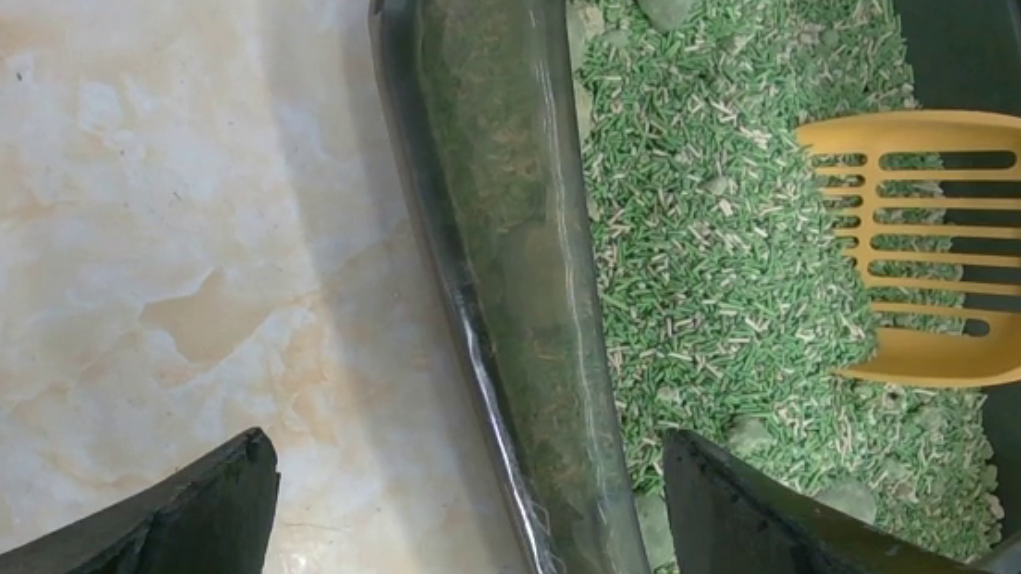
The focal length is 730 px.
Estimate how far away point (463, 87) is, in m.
0.191
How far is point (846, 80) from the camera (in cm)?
31.2
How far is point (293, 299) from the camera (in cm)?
26.2
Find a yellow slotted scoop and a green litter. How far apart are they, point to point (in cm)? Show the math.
Yellow slotted scoop: at (984, 162), depth ~ 27.4 cm
Green litter: at (735, 304), depth ~ 26.9 cm
Offset across the image ~ 11.3 cm
Depth offset = 27.4 - 26.9 = 0.5 cm
Total distance = sqrt(offset across the image**2 + depth offset**2) = sqrt(11.3**2 + 0.5**2) = 11.3 cm
